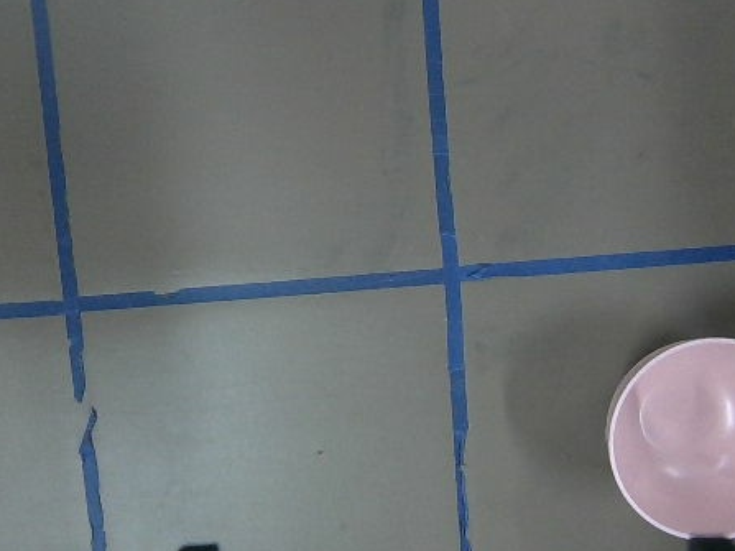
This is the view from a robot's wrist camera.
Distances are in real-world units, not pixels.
the spot at x=423, y=58 to the spot at x=485, y=515 dist: 30 centimeters
the spot at x=719, y=2 to the spot at x=679, y=240 dist: 15 centimeters
the spot at x=281, y=30 to the spot at x=467, y=237 dist: 17 centimeters
estimated depth of the spot at x=467, y=237: 48 centimeters
viewer distance to the spot at x=217, y=497: 50 centimeters
